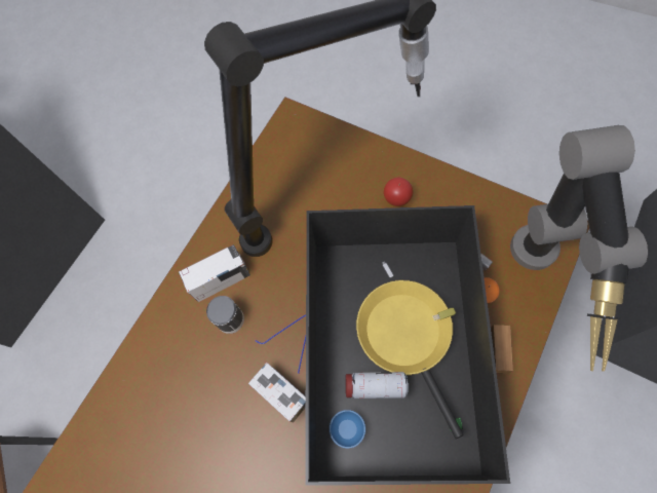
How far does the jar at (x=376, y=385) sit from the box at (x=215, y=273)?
0.5 meters
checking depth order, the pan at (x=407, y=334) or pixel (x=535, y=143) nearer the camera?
the pan at (x=407, y=334)
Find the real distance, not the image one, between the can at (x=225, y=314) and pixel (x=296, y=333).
0.2 meters
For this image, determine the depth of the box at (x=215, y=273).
1.3 meters
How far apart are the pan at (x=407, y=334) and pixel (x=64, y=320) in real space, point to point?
1.7 meters
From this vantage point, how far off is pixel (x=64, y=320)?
2.3 meters
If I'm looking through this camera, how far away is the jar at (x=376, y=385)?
1.2 meters
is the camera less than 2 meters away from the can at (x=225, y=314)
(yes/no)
yes
